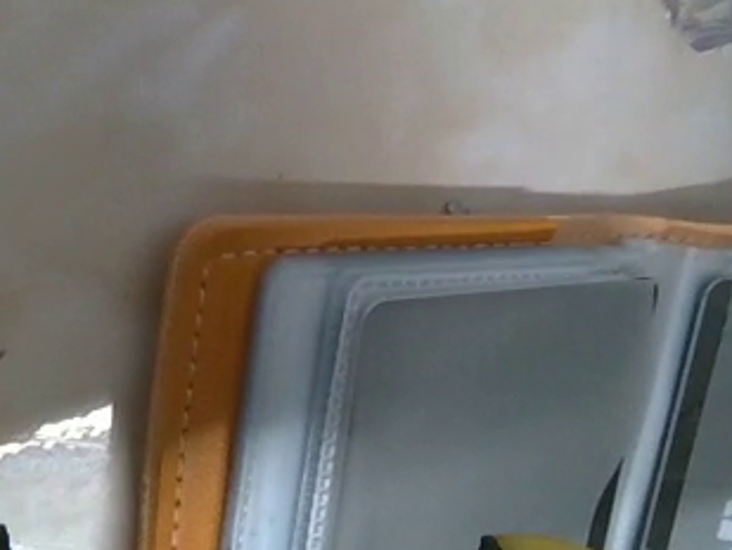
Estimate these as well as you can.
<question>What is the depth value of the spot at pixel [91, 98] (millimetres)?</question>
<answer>approximately 93 mm</answer>
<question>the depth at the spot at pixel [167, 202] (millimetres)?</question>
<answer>approximately 102 mm</answer>
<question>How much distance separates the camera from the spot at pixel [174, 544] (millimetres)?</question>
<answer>approximately 108 mm</answer>
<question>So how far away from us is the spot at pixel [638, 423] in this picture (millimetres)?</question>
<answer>approximately 147 mm</answer>
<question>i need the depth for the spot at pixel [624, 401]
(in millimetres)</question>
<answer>approximately 143 mm</answer>
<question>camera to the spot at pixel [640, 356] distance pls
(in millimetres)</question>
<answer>approximately 143 mm</answer>
